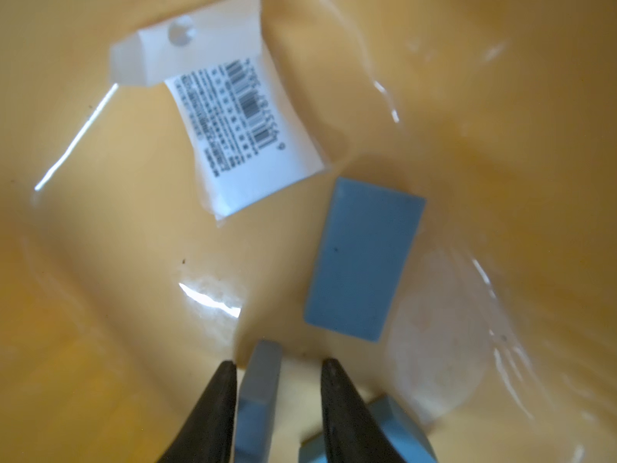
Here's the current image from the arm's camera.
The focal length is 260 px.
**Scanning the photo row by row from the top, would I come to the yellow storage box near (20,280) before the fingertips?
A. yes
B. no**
A

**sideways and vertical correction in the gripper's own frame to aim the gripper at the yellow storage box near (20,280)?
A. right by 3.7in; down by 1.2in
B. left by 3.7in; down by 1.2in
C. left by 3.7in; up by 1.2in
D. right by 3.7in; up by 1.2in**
C

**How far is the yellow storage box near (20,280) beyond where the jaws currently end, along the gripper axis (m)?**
0.014m

